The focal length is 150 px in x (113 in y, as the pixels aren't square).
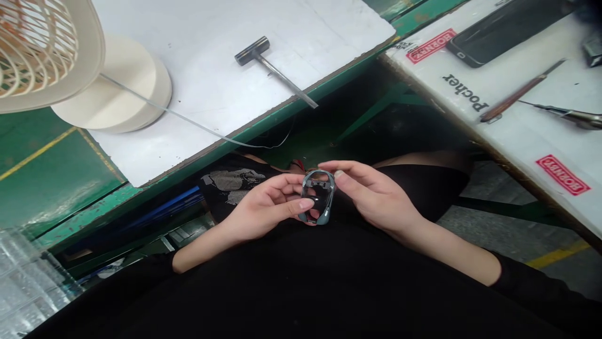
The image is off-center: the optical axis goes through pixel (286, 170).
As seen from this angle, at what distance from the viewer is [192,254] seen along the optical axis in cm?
22.3

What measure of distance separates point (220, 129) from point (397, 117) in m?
1.176

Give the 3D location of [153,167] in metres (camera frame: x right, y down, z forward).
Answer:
(-0.259, -0.009, 0.288)

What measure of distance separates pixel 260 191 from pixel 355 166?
0.473 ft

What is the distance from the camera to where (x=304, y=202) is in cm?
19.4

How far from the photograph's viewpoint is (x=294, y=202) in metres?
0.195

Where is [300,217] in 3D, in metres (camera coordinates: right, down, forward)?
(0.021, 0.090, 0.217)

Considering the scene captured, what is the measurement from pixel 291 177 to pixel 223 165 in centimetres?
31.5

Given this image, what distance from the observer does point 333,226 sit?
0.751ft

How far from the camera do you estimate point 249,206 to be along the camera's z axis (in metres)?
0.200

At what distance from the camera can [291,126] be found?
0.691m

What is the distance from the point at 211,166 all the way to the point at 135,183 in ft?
0.617

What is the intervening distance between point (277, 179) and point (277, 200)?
0.050 meters

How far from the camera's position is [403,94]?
12.91 inches

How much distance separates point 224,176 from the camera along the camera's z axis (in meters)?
0.441

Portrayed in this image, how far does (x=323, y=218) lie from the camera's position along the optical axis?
0.206 metres

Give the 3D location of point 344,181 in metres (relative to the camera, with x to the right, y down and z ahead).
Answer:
(0.073, 0.018, 0.187)

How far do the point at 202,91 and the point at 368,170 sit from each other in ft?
1.117
